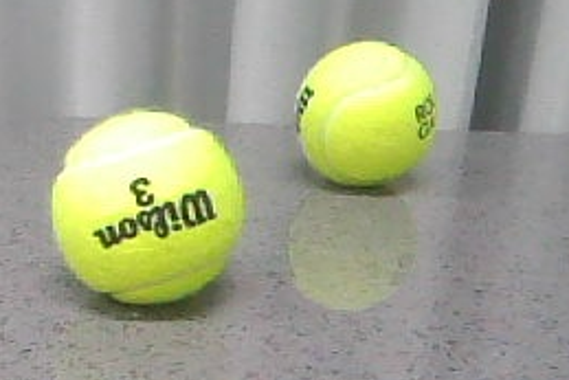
Q: The tennis ball at pixel <148, 192> less wide than 2 in? (Y/N)
A: N
Q: So how far away from us is the tennis ball at pixel <148, 192> in this picture? Roughly is fine.
A: Roughly 14 in.
